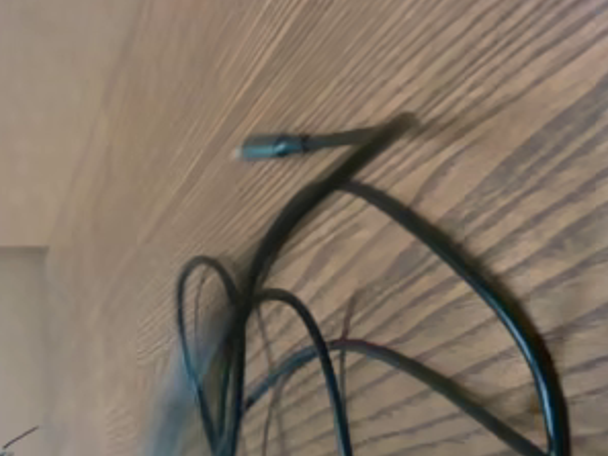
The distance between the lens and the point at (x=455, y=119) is 191 mm.
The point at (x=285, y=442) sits 292 mm from the camera.
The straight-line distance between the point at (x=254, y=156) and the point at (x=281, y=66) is 47 mm.
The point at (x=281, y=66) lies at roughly 291 mm from the camera.
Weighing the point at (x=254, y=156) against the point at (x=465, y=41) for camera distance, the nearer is the point at (x=465, y=41).
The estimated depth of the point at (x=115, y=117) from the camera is 577 mm.
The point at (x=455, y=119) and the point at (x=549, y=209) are 44 mm apart.
